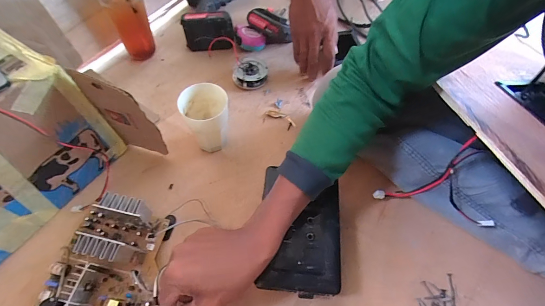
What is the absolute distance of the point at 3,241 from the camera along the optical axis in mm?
389

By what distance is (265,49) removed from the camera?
63.1cm

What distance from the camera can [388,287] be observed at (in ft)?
1.325

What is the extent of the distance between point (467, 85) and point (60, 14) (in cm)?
66.0

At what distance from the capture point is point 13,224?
390 millimetres

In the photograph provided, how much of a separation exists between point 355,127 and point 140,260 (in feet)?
1.109

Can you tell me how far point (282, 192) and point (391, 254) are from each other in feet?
0.726

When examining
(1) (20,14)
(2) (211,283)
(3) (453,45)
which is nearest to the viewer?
(3) (453,45)

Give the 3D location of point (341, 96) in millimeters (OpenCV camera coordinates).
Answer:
(80, -65, 331)

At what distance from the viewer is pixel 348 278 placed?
0.411 metres

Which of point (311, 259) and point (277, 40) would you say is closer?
point (311, 259)

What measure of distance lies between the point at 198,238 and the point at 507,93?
0.409m

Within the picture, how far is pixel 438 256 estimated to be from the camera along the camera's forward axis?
427mm

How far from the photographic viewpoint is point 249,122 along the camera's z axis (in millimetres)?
546

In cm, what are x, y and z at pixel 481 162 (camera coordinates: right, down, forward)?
(30.1, 1.3, 41.1)

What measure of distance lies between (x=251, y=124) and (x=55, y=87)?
300 mm

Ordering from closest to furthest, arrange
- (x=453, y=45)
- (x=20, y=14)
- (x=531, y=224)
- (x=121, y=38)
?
(x=453, y=45) < (x=531, y=224) < (x=20, y=14) < (x=121, y=38)

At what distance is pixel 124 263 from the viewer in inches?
15.41

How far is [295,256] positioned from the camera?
14.76 inches

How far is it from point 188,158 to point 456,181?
0.426 m

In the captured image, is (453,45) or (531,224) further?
(531,224)

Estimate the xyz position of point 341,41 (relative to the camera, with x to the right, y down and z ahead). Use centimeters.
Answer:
(15.3, -24.8, 63.1)

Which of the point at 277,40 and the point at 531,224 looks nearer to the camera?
the point at 531,224
